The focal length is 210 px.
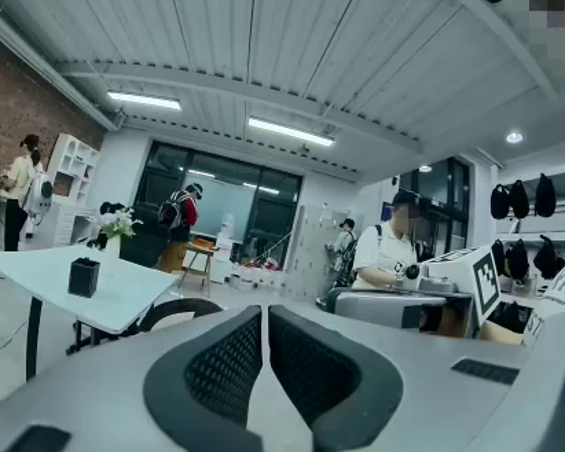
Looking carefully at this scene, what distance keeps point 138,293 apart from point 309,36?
2279mm

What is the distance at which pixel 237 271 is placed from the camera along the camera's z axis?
12.757ft

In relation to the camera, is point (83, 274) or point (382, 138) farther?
point (382, 138)

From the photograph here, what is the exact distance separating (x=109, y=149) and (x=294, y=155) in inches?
163.16

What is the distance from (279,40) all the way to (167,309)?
2381 millimetres

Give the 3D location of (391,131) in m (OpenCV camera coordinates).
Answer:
(1.563, -1.303, 2.608)

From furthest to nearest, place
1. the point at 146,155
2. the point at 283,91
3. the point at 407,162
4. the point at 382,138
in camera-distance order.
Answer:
the point at 146,155
the point at 407,162
the point at 382,138
the point at 283,91

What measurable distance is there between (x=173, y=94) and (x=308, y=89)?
2108mm

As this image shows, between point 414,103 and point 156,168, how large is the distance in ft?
15.603

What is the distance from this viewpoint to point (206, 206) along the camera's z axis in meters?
4.238

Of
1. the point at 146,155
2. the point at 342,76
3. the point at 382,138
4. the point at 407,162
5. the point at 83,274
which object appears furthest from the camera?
the point at 146,155

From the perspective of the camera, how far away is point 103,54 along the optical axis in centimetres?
159.4

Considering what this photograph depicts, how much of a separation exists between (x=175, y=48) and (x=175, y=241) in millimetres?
2424

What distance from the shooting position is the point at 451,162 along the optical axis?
5.027 m

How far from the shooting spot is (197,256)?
3267 millimetres

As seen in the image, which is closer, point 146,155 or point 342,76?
point 342,76

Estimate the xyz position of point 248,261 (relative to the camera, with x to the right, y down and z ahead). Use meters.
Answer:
(-0.723, 0.770, 4.364)

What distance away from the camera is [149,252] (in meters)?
1.478

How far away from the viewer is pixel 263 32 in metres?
1.432

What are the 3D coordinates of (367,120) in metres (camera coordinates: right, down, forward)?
(1.188, -1.412, 2.530)

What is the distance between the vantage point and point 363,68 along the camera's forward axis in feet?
5.469

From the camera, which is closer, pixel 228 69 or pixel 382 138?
pixel 228 69

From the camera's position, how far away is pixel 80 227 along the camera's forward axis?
290.5 cm
